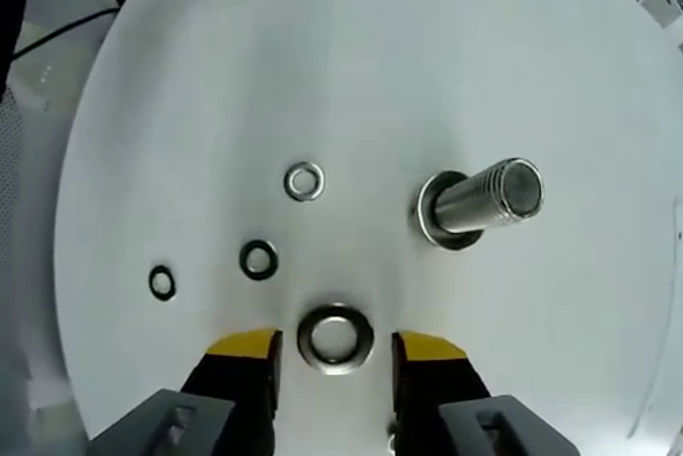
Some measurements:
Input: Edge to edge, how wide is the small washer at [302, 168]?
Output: 0.019 m
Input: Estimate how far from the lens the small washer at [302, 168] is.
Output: 0.135 m
